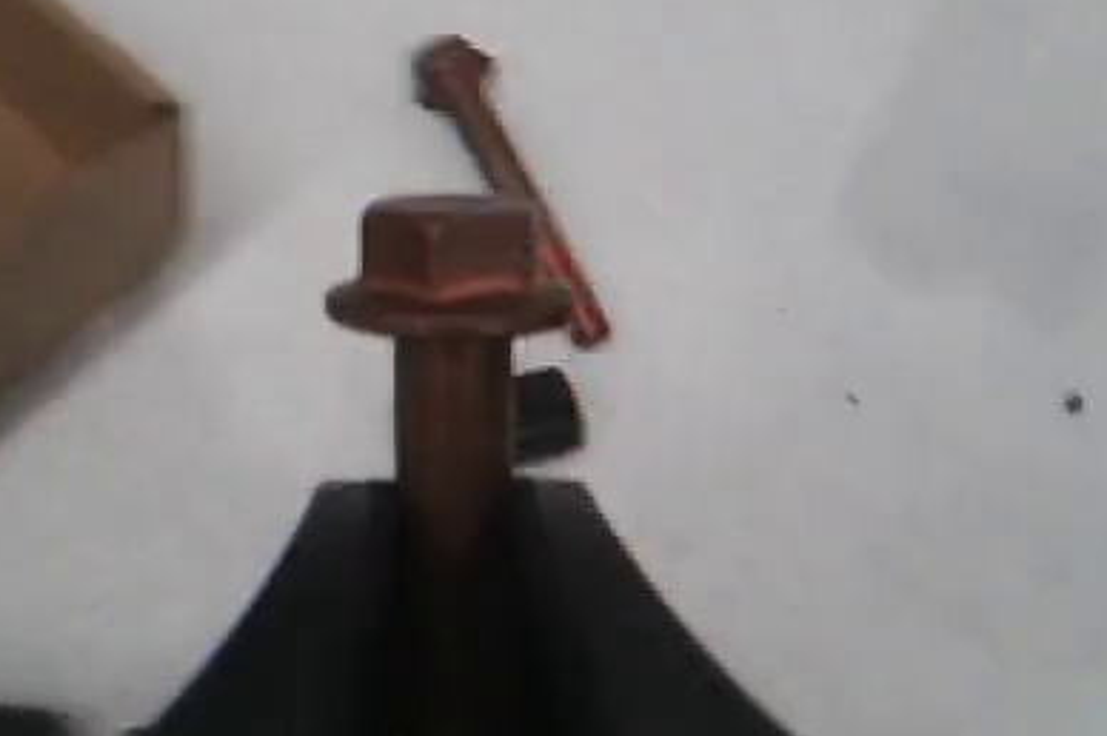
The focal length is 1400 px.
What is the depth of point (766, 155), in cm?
35.0
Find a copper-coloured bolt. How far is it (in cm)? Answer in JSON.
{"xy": [449, 283], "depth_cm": 10.1}
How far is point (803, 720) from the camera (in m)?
0.283
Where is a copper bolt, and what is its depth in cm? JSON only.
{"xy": [449, 64], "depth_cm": 33.0}
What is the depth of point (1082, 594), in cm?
30.9
